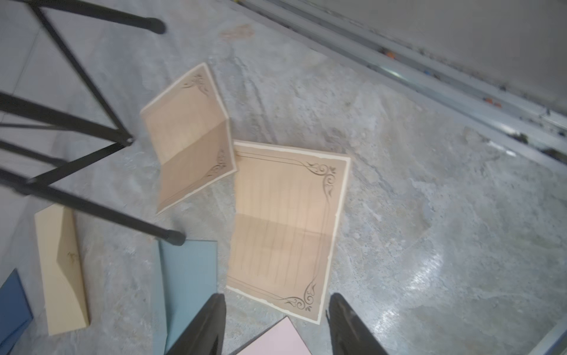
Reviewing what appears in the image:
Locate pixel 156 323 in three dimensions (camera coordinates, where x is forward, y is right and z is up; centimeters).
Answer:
(30.1, -18.0, -19.0)

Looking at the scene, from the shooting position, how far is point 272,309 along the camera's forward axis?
0.25 meters

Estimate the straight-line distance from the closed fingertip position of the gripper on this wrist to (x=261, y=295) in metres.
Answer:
0.18

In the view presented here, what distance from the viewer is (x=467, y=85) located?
209 mm

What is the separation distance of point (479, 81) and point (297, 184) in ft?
0.69

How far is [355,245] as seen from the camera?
0.23 m

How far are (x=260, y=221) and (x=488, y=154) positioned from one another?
0.820 ft

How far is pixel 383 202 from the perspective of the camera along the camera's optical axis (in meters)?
0.22

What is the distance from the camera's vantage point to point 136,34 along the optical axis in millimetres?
345

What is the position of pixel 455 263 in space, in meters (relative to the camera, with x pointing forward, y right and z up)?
(0.196, 0.180, -0.069)

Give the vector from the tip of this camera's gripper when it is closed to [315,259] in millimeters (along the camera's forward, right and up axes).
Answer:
(141, 48, -28)

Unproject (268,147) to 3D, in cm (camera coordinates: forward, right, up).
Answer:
(25.7, -0.8, 4.9)

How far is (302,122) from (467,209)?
0.19 meters

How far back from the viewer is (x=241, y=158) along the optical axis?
0.27m

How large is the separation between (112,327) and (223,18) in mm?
493

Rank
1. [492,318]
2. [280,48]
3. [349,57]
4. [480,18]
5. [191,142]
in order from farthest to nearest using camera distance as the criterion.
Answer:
[191,142], [280,48], [349,57], [492,318], [480,18]

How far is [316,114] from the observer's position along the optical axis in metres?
0.25

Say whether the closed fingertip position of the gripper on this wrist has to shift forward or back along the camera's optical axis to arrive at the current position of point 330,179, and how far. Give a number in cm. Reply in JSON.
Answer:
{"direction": "forward", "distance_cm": 14.1}

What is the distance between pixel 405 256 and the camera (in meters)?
0.21

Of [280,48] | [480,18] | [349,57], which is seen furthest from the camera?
[280,48]

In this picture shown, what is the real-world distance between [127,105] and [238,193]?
259 millimetres

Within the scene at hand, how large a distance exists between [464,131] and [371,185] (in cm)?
10.2

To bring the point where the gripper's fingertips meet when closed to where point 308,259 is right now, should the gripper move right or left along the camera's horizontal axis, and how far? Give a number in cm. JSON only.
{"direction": "right", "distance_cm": 4.0}

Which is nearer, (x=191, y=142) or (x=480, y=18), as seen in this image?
(x=480, y=18)

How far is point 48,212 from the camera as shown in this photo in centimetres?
39.2

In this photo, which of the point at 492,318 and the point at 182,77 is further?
the point at 182,77
